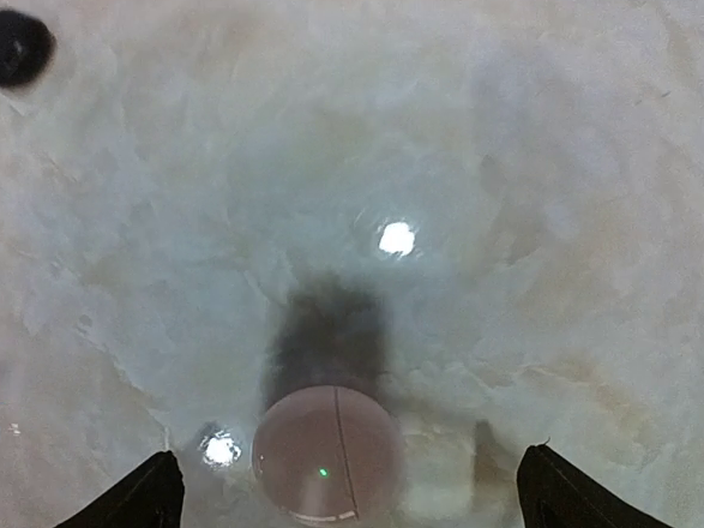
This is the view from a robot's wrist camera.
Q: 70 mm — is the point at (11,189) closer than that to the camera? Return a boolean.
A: false
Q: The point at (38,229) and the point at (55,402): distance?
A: Straight line: 74 mm.
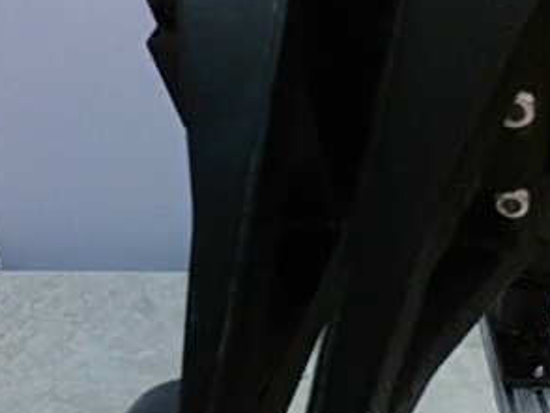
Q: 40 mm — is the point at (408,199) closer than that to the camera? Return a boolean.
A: false
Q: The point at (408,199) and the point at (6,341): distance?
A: Straight line: 731 mm.
